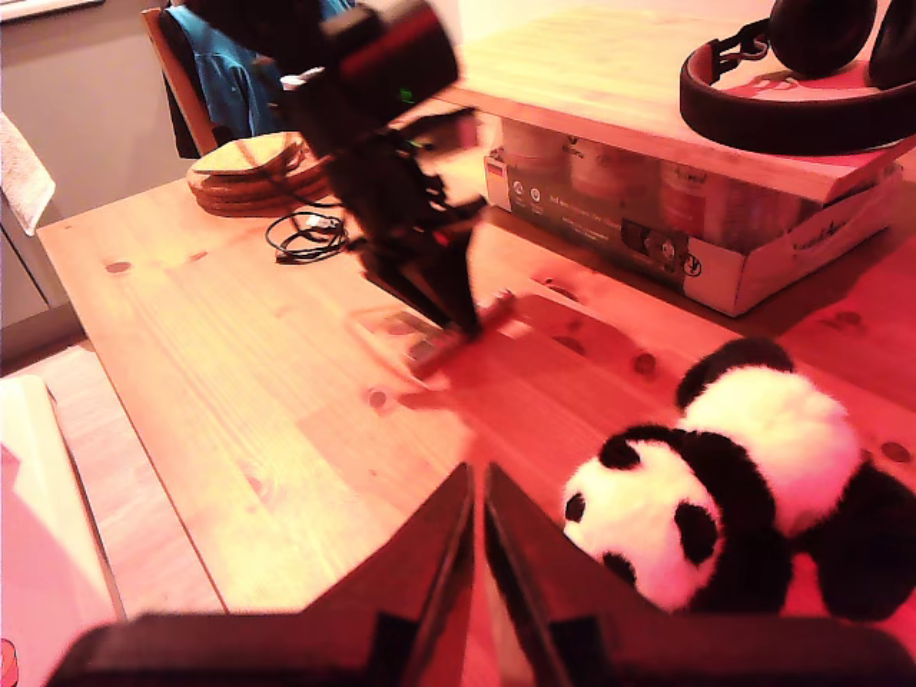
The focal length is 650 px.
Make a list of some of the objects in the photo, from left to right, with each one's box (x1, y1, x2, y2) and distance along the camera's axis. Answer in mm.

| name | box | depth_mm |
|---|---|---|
| white towel | [0, 113, 56, 236] | 1592 |
| wooden board | [40, 180, 916, 610] | 442 |
| wooden board | [190, 132, 303, 177] | 810 |
| wooden board | [441, 7, 876, 200] | 552 |
| cardboard box of jars | [485, 120, 903, 316] | 475 |
| panda plush toy | [564, 339, 916, 620] | 300 |
| black headphones | [680, 0, 916, 155] | 462 |

